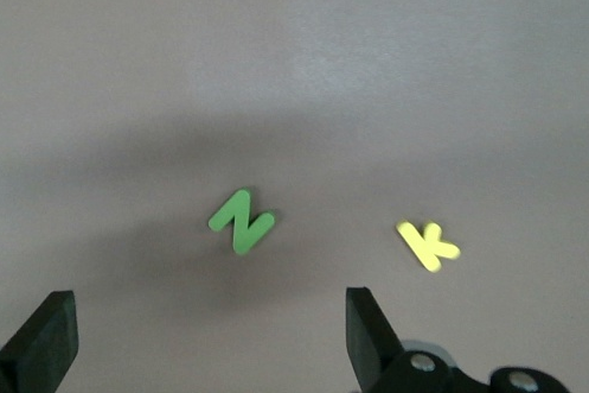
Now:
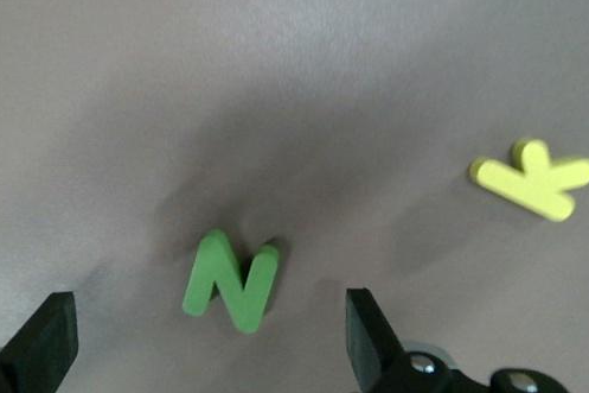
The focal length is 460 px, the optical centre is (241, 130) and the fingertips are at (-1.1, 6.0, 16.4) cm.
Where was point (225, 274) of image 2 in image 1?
[242, 215]
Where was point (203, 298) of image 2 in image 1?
[222, 222]
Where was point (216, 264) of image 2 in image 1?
[239, 207]
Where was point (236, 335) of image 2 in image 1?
[229, 252]
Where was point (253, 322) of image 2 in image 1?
[244, 247]
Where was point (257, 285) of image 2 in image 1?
[257, 228]
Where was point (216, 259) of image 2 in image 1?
[241, 204]
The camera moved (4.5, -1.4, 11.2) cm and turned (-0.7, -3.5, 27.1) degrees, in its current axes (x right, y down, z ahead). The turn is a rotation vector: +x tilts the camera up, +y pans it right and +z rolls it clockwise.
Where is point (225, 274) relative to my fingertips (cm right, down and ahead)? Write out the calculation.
Match in image 1: (242, 215)
Lens distortion: small
Without the rotation = (242, 215) rotated by (0.7, 3.5, -27.1) degrees = (307, 193)
Shift in x = 307 - 225 = 82 px
Pixels from centre = 307 - 241 = 66 px
Depth = (focal length * move right - pixels from centre * move ahead) / shift = (460 * 4.5 - 66 * 11.2) / 82 = (2070 - 739.2) / 82 = 1330.8 / 82 = 16.2 cm
Right of the camera = (x - centre x) * depth / focal length = (225 - 241) * 16.2 / 460 = -0.6 cm
Down from the camera = (y - centre y) * depth / focal length = (274 - 130) * 16.2 / 460 = 5.1 cm
Offset = (right, down, depth) - fingertips = (-0.6, 5.1, 16.2) - (-1.1, 6.0, 16.4) = (0.5, -0.9, -0.2) cm
Would the fingertips close on that exact spot? yes
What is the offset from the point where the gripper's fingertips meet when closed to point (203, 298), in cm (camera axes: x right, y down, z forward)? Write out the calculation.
Match in image 1: (222, 222)
Lens distortion: small
Without the rotation = (222, 222) rotated by (0.7, 3.5, -27.1) degrees = (292, 209)
Shift in x = 292 - 203 = 89 px
Pixels from centre = 292 - 241 = 51 px
Depth = (focal length * move right - pixels from centre * move ahead) / shift = (460 * 4.5 - 51 * 11.2) / 89 = (2070 - 571.2) / 89 = 1498.8 / 89 = 16.8 cm
Right of the camera = (x - centre x) * depth / focal length = (203 - 241) * 16.8 / 460 = -1.4 cm
Down from the camera = (y - centre y) * depth / focal length = (298 - 130) * 16.8 / 460 = 6.1 cm
Offset = (right, down, depth) - fingertips = (-1.4, 6.1, 16.8) - (-1.1, 6.0, 16.4) = (-0.3, 0.1, 0.4) cm
Would the fingertips close on that exact spot? yes
